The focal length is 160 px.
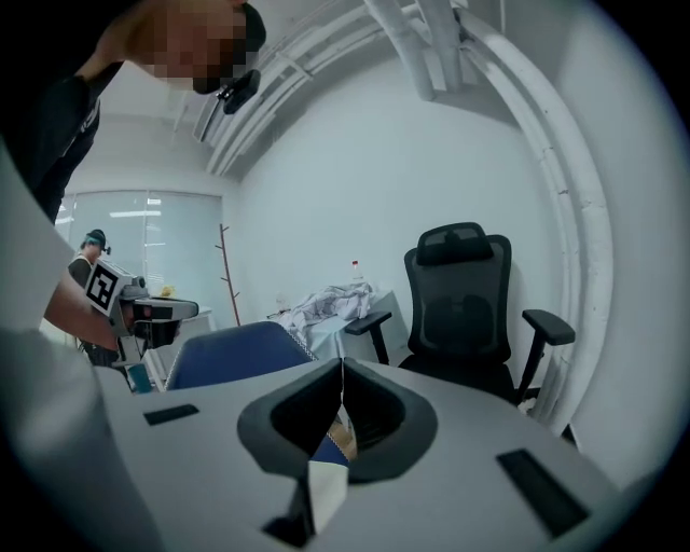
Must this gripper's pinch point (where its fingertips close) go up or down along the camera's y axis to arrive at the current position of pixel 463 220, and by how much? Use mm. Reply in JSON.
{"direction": "up", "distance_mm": 353}

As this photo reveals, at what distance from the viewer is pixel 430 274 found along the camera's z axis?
28.91 inches

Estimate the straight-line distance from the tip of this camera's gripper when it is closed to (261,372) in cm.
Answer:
35.3

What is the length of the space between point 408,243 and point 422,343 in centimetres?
53.9

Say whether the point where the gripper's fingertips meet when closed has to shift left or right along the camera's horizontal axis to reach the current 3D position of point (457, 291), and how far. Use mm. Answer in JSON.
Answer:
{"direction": "right", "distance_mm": 504}

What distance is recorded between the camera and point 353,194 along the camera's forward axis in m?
1.017

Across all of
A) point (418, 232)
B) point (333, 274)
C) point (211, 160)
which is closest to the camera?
point (418, 232)

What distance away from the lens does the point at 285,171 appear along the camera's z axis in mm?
1371

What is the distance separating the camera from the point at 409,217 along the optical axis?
847mm

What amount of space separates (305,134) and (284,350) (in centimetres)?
173.2

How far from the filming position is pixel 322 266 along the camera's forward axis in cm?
124.0

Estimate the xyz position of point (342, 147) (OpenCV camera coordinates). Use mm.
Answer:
(-26, -979, 1008)

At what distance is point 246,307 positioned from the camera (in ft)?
6.812

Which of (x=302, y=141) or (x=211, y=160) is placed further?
(x=211, y=160)

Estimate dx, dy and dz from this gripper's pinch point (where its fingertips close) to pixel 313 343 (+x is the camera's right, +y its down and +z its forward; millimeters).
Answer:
(-110, 178, 450)

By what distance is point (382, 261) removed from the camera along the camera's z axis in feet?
3.183

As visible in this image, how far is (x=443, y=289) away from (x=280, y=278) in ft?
4.641

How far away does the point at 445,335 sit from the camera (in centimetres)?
65.3

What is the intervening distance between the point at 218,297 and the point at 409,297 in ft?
7.186

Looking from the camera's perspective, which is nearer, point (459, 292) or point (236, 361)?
point (236, 361)

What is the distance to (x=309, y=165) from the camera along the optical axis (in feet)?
3.912

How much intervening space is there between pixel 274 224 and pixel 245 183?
42.84 inches

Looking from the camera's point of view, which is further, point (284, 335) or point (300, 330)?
point (300, 330)

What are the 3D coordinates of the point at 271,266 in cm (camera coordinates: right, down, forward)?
(-79.8, -13.3, 164.4)

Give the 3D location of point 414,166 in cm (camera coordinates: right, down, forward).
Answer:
(39.3, -64.5, 78.0)

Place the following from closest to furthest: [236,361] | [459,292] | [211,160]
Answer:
1. [236,361]
2. [459,292]
3. [211,160]

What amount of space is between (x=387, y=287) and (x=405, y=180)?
0.642 metres
